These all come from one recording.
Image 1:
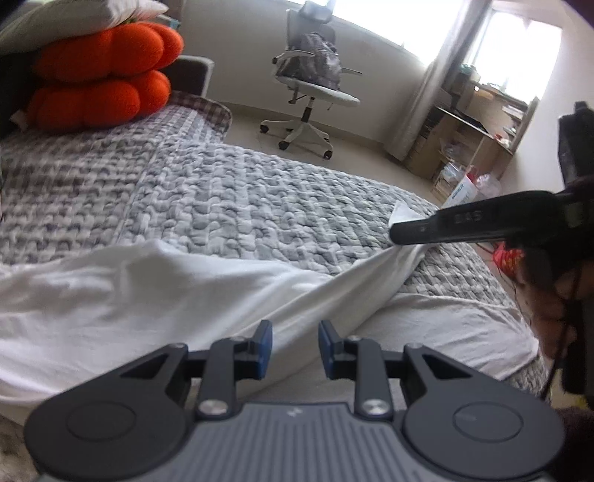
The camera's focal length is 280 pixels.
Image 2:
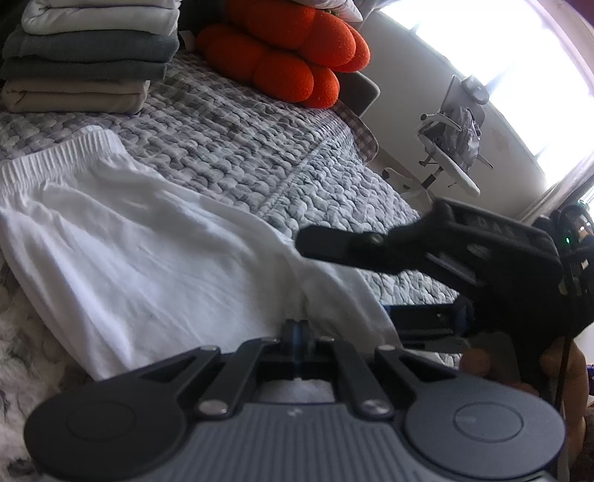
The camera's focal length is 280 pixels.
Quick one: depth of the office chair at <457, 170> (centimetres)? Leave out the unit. 144.6
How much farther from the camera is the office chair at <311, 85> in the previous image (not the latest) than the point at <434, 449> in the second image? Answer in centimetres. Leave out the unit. 141.0
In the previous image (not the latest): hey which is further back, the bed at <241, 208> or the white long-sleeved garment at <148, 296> bed
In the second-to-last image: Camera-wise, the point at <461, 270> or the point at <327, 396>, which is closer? point at <327, 396>
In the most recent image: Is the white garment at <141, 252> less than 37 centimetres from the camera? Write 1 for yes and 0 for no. 1
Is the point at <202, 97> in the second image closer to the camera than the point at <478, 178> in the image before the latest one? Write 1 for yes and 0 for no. 1
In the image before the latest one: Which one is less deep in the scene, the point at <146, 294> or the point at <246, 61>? point at <146, 294>
